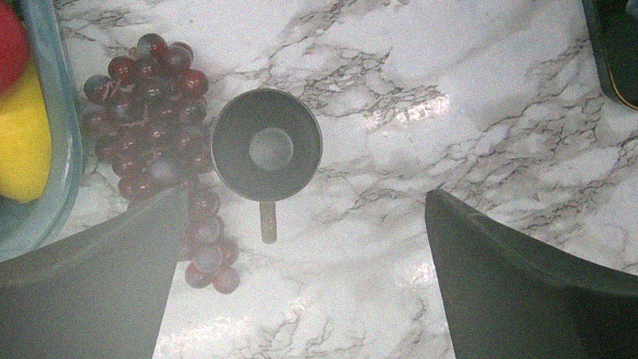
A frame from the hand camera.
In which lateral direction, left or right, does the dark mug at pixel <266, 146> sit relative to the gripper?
Left.
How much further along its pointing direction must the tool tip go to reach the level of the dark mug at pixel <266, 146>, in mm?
130 mm.
